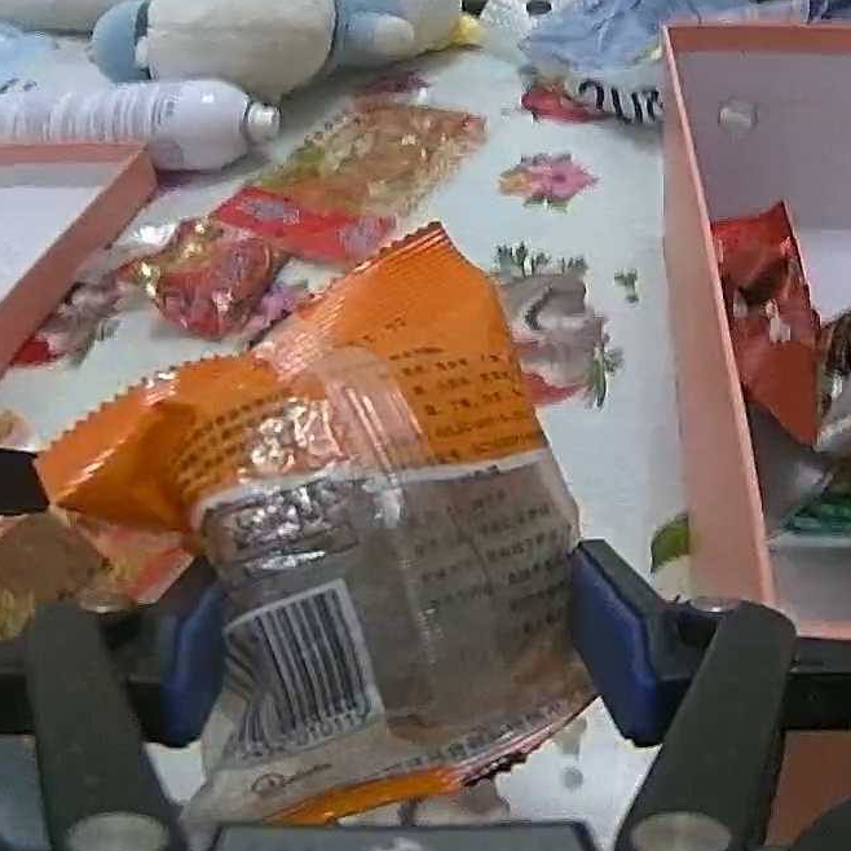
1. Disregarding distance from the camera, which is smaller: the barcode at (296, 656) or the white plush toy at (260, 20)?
the barcode
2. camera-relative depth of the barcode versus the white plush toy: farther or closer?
closer
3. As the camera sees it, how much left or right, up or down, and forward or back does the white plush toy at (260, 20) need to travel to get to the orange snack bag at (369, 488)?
right 8.6cm; down 22.3cm; back 46.3cm
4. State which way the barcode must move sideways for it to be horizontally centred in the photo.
right
